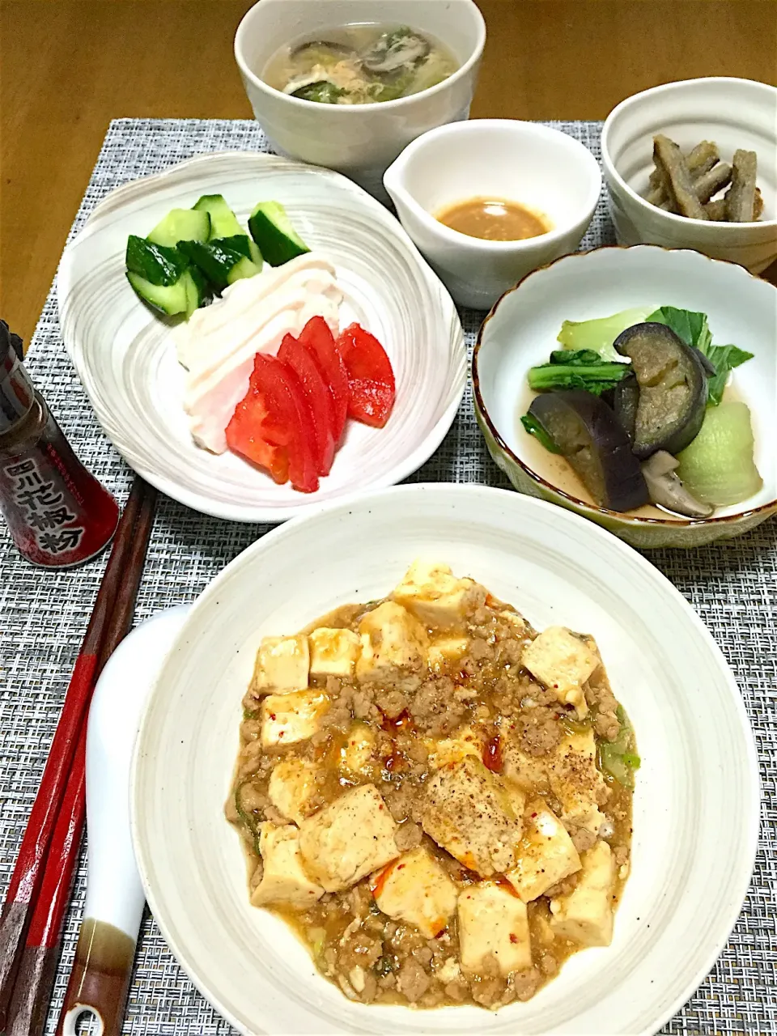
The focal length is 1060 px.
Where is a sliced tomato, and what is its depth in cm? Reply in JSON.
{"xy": [313, 398], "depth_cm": 46.4}
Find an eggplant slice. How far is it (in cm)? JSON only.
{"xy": [664, 388], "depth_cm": 45.6}
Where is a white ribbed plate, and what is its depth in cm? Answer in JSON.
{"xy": [156, 376], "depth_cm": 50.2}
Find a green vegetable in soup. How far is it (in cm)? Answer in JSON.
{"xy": [577, 372], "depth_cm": 48.1}
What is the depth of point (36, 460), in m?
0.42
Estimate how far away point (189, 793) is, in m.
0.38
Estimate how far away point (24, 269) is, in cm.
62.0
